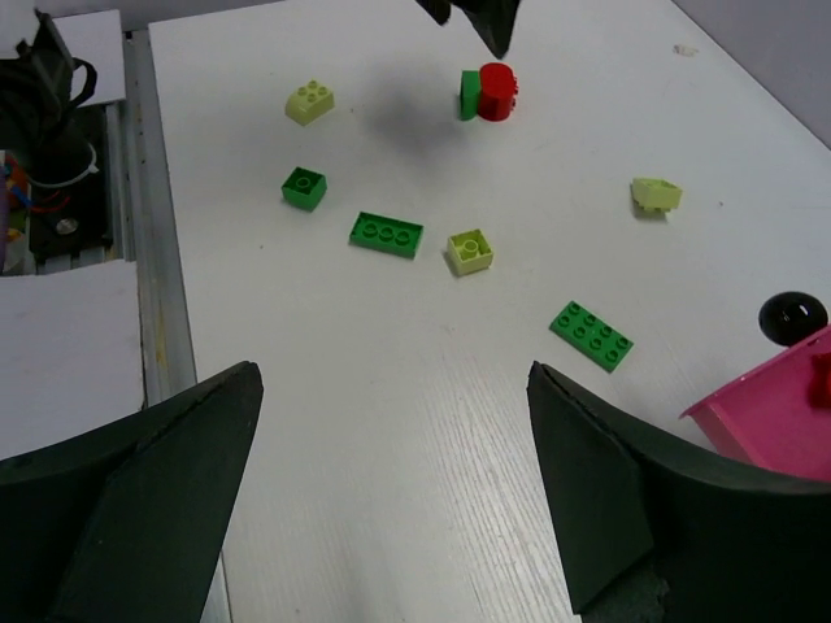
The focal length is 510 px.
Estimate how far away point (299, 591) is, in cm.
33.7
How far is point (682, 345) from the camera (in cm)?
43.5
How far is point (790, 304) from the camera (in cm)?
26.9
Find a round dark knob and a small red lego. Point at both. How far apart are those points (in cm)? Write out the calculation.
Round dark knob: at (792, 317), depth ≈ 26.7 cm
Small red lego: at (497, 100), depth ≈ 55.1 cm
Gap in the image plane ≈ 26.1 cm
Depth gap = 55.1 − 26.7 = 28.4 cm
Total distance = √(gap in the image plane² + depth gap²) = √(26.1² + 28.4²) = 38.6 cm
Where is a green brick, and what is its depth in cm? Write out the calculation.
Location: (575, 325)
Edge pixels: (561, 314), (622, 358)
Apparent size = √((622 − 561)² + (358 − 314)²) = 75 px
True size ≈ 6.1 cm
Depth = focal length × true size ÷ apparent size = 510 × 6.1 ÷ 75 = 41.5 cm
